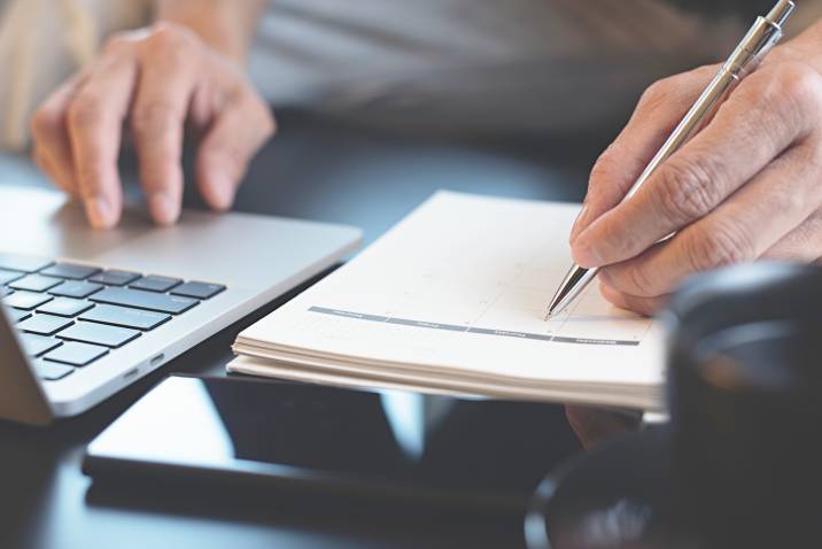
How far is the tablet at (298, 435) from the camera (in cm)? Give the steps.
Opposite edges: (107, 425), (559, 463)
Actual span ≈ 13.6 cm
Span in pixels = √((559 − 107)² + (463 − 425)²) = 454 px
Focal length ≈ 1890 px
Distance = focal length × actual span ÷ span in pixels = 1890 × 13.6 ÷ 454 = 56.6 cm
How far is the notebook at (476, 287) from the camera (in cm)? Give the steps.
Opposite edges: (236, 336), (661, 379)
Actual span ≈ 14.3 cm
Span in pixels = √((661 − 236)² + (379 − 336)²) = 427 px
Distance = focal length × actual span ÷ span in pixels = 1890 × 14.3 ÷ 427 = 63.3 cm
